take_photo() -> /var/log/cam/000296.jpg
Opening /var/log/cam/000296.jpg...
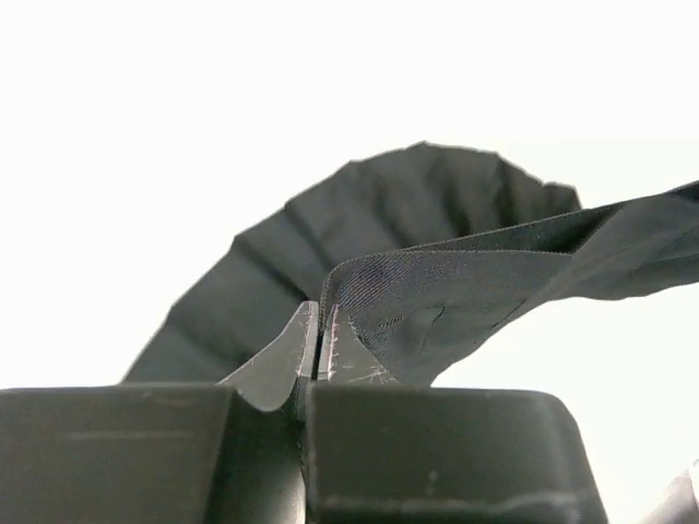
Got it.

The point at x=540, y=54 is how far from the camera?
22.4 inches
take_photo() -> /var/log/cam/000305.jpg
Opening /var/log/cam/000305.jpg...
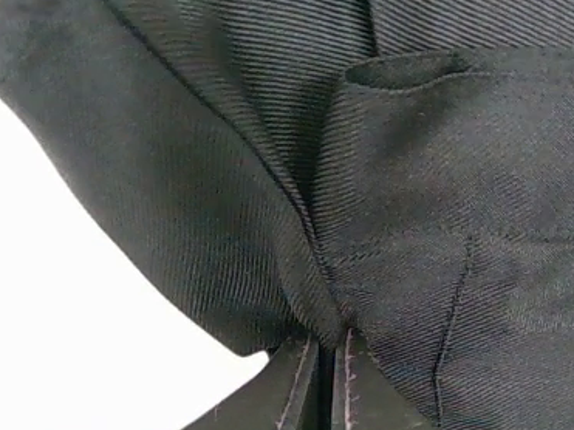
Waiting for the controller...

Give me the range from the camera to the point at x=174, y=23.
4.8 inches
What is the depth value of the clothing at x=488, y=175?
5.0 inches
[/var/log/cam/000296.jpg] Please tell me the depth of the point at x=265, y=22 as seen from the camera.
16.0 inches
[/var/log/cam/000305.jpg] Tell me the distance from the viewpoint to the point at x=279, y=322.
5.4 inches
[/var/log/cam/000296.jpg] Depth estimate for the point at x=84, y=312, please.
12.2 inches
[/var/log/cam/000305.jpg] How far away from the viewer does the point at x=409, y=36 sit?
4.9 inches
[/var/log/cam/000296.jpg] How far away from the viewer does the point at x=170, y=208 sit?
13.7 inches
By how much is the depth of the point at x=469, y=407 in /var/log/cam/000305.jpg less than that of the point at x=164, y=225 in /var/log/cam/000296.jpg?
7.8 inches
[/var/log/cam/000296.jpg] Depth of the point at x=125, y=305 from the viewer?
12.7 inches
